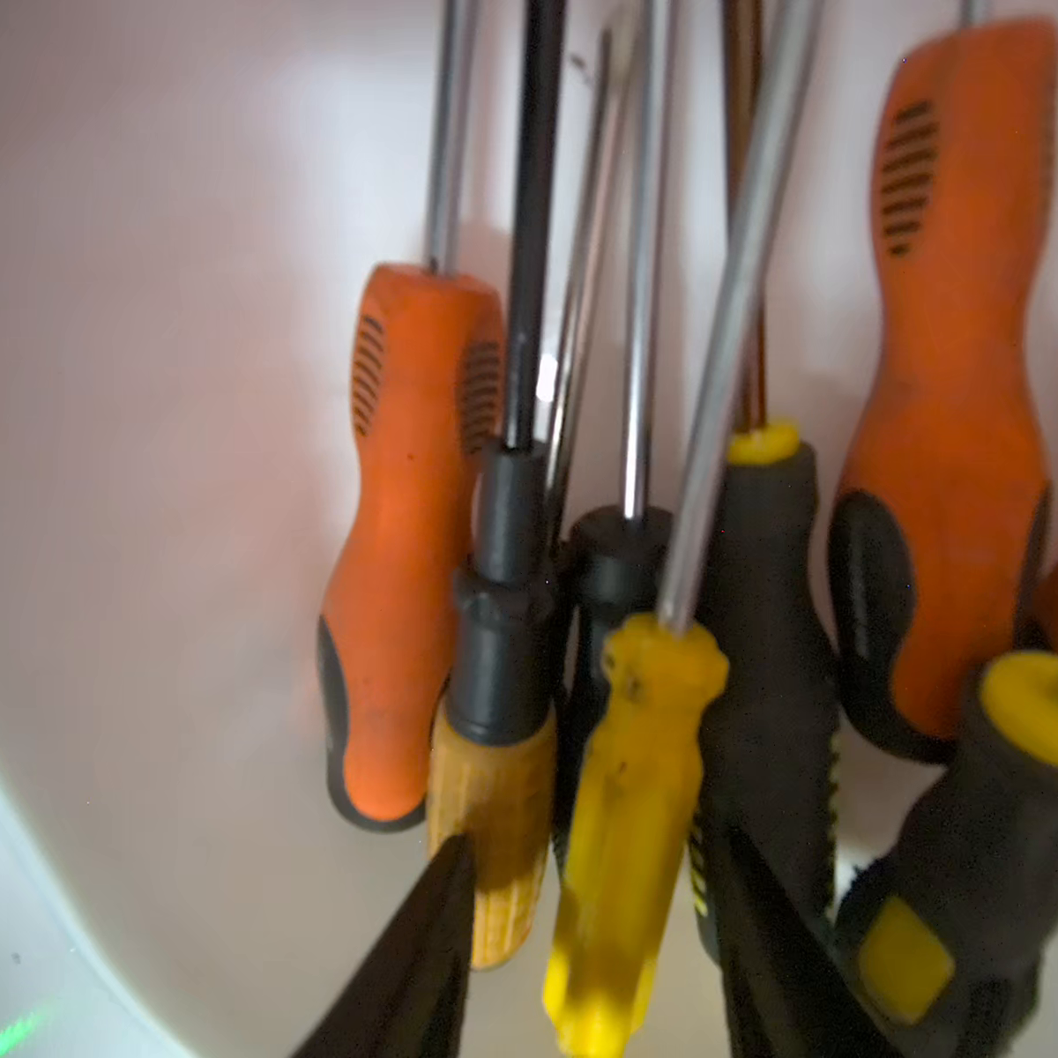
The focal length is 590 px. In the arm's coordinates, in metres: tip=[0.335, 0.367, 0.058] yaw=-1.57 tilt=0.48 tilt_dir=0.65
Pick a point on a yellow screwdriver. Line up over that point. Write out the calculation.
Yellow screwdriver: pixel (645, 733)
Where the gripper would land: (612, 866)
Error right in the image ≈ 0.008 m
Error up in the image ≈ 0.026 m
Image right, in the arm's axes = (cos(yaw), sin(yaw)) = (cos(-1.57), sin(-1.57)) = (0.001, -1.000)
Image up, in the arm's axes = (-sin(yaw), cos(yaw)) = (1.000, 0.001)
Move = error right × image right + error up × image up = 0.008 × (0.001, -1.000) + 0.026 × (1.000, 0.001) = (0.026, -0.008) m
Target = tip + move = (0.335, 0.367) + (0.026, -0.008) = (0.361, 0.359) m
Length of the move = √(0.026² + (-0.008)²) = 0.027 m
Already lined up (within 0.02 m)? 0.027 ≥ 0.02, so no
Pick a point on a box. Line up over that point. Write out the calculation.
Box: pixel (57, 413)
Where the gripper would land: (612, 866)
Error right in the image ≈ -0.059 m
Error up in the image ≈ 0.065 m
Image right, in the arm's axes = (cos(yaw), sin(yaw)) = (cos(-1.57), sin(-1.57)) = (0.001, -1.000)
Image up, in the arm's axes = (-sin(yaw), cos(yaw)) = (1.000, 0.001)
Move = error right × image right + error up × image up = -0.059 × (0.001, -1.000) + 0.065 × (1.000, 0.001) = (0.065, 0.059) m
Target = tip + move = (0.335, 0.367) + (0.065, 0.059) = (0.400, 0.426) m
Length of the move = √(0.065² + 0.059²) = 0.088 m
Already lined up (within 0.02 m)? 0.088 ≥ 0.02, so no
